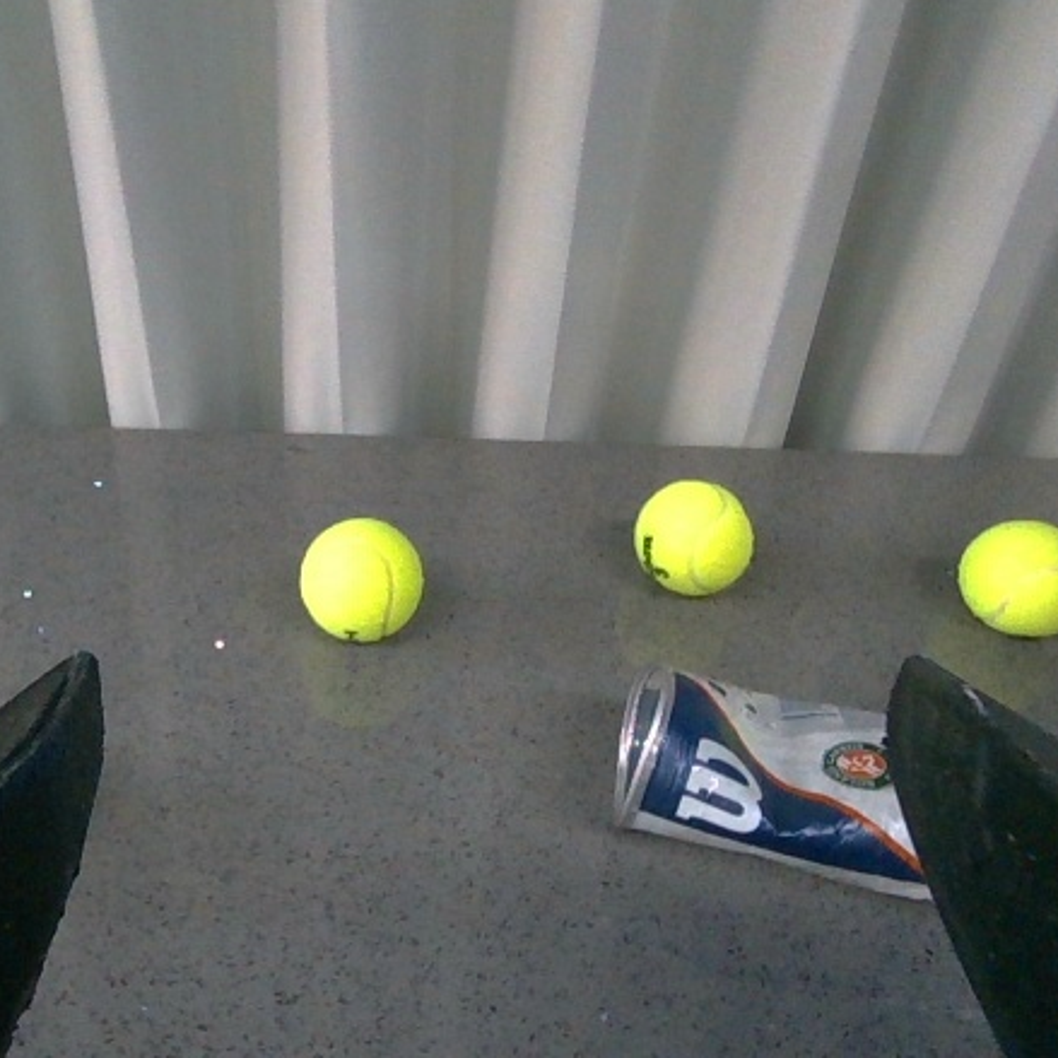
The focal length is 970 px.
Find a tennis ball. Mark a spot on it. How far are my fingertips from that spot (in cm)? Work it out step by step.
Where the fingertips would meet: at (483, 696), depth ≈ 10.2 cm
Tennis ball: at (1023, 574), depth ≈ 53.4 cm
Forward = object depth - fingertip depth = 53.4 - 10.2 = 43.2 cm
Right of the fingertips ≈ 34.0 cm
Down from the fingertips ≈ 2.4 cm
Straight-line distance = √(forward² + right² + down²) = √(43.2² + 34.0² + 2.4²) = 55.0 cm
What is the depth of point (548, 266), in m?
0.67
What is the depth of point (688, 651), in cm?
54.1
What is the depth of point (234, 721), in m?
0.48
